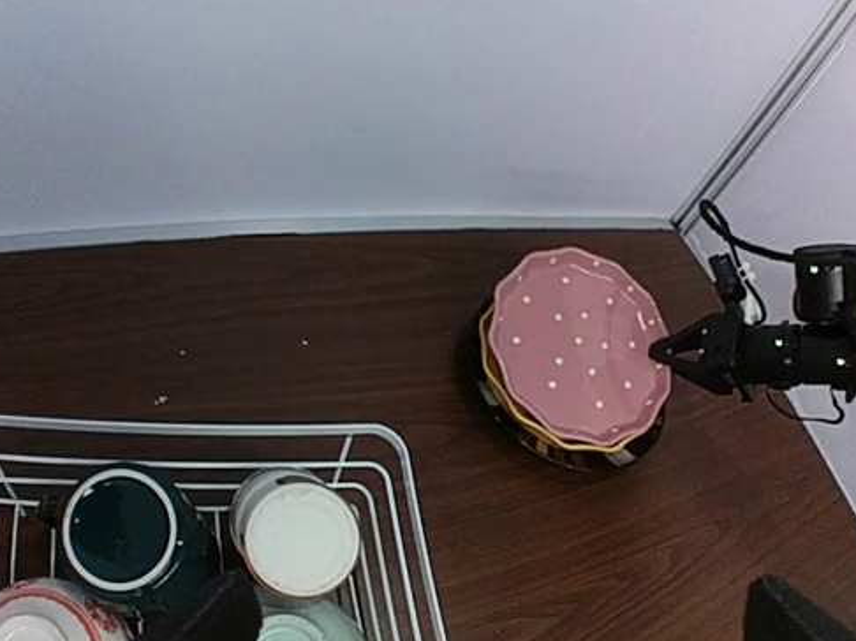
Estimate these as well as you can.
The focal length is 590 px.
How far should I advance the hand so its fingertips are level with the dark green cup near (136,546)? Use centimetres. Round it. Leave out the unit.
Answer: 12
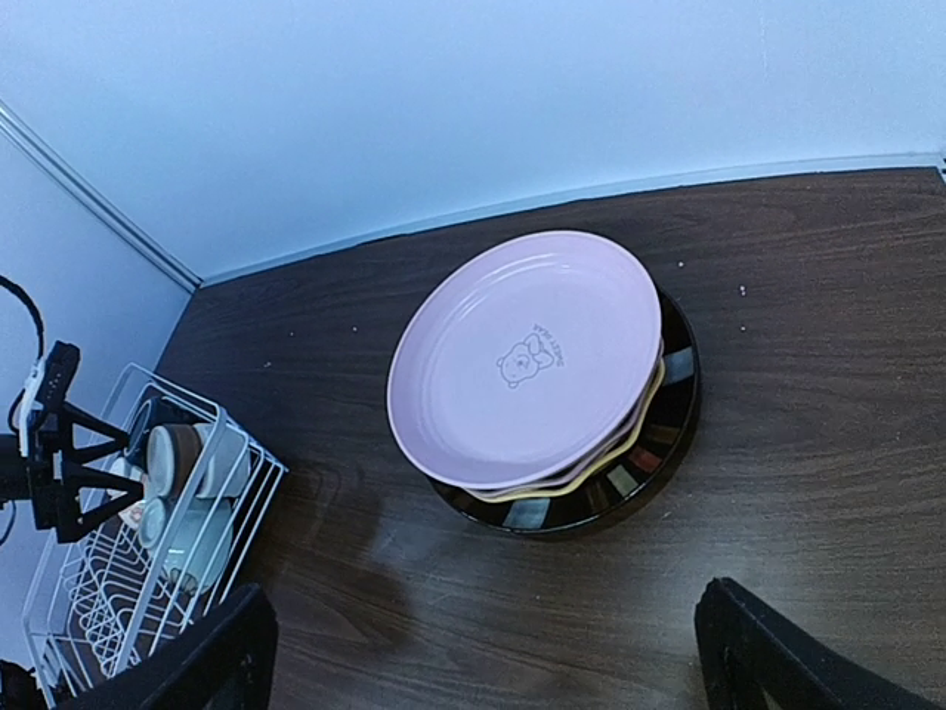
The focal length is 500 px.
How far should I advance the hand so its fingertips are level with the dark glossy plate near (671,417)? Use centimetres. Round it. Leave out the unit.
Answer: 20
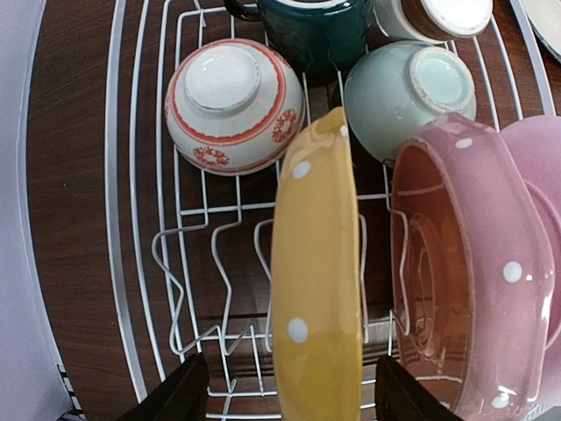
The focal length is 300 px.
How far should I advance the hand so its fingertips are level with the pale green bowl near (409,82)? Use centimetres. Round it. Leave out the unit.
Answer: 13
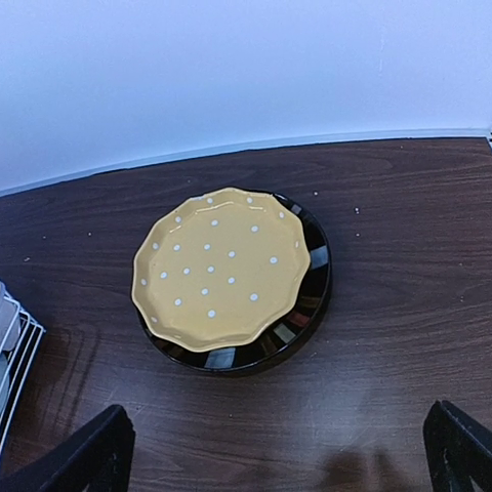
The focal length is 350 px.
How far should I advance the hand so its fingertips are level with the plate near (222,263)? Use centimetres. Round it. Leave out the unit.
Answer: 27
